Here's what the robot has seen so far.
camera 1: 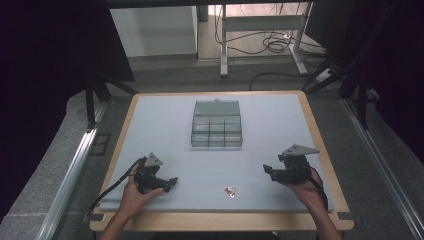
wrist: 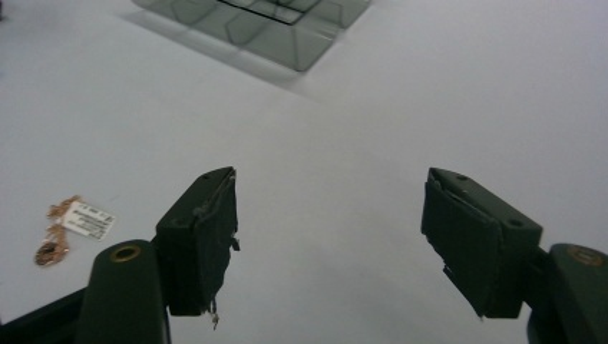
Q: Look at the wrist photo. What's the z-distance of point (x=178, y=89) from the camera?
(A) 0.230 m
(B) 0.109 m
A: A
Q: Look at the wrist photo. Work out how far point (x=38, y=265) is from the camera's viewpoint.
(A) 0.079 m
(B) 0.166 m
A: B
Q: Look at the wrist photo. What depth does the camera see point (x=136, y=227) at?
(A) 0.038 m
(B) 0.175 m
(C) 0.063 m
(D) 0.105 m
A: B
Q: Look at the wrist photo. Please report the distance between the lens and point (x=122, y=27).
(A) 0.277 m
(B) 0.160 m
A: A
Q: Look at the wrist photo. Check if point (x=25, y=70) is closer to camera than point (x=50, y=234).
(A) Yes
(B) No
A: B
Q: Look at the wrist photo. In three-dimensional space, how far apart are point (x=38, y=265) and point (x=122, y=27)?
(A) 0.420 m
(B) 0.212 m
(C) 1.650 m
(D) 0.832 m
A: B
